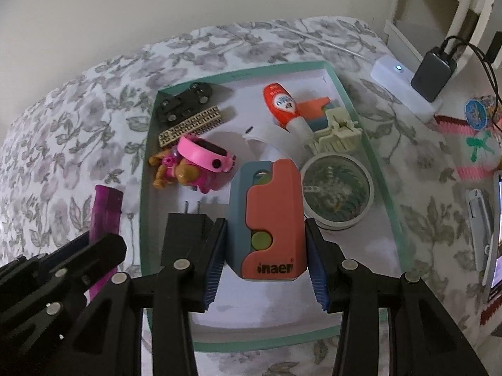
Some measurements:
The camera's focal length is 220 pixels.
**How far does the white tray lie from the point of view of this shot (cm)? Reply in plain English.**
About 15.7 centimetres.

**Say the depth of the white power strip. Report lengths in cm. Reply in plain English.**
24.3 centimetres from the camera.

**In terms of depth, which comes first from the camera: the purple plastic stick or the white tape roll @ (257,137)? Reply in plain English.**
The purple plastic stick, it seems.

